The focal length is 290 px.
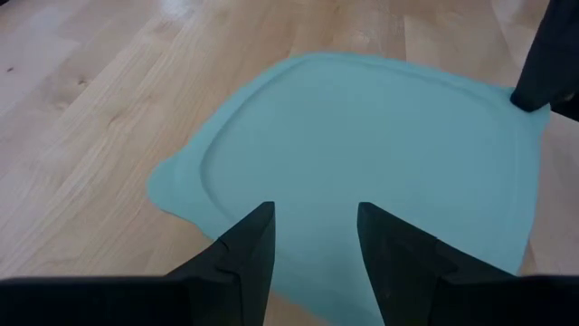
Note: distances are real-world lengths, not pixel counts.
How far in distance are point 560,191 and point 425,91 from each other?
14.2 centimetres

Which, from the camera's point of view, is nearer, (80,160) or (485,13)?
(80,160)

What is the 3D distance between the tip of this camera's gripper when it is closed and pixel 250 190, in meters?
0.12

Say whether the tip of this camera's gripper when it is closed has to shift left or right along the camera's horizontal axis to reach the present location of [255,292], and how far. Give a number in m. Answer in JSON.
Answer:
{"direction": "left", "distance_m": 0.019}

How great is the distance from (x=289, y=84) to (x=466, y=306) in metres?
0.26

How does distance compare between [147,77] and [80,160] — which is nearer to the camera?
[80,160]

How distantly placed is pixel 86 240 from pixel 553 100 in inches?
11.77

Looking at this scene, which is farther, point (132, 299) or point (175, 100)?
point (175, 100)

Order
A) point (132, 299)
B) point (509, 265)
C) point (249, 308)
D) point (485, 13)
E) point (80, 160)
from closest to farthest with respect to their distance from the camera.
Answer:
point (132, 299), point (249, 308), point (509, 265), point (80, 160), point (485, 13)

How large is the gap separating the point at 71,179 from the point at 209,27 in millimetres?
233

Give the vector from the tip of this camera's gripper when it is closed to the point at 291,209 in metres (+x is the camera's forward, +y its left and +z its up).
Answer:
(0.106, 0.010, -0.013)

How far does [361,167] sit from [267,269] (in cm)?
16.4

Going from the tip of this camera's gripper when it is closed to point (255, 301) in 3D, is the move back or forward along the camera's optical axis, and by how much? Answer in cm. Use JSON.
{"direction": "back", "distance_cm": 3.6}

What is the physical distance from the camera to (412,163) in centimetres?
23.9

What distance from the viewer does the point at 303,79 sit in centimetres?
29.1

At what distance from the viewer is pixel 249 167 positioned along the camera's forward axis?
232mm

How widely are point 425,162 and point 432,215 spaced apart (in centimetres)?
4.5

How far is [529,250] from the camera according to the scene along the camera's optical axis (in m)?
0.21

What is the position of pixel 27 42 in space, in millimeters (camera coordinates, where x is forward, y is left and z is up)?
(313, 285, 133)

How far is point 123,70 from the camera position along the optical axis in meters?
0.30

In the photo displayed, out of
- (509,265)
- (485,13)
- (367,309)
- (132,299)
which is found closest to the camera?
(132,299)

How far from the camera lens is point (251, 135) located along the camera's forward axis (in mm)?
249

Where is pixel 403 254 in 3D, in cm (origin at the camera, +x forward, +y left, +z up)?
(7.2, -2.7, -2.2)

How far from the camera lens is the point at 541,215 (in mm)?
234

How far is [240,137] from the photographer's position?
248 millimetres

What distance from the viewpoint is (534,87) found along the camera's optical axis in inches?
6.33

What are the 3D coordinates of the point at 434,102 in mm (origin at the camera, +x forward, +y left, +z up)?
(274, -134, 59)
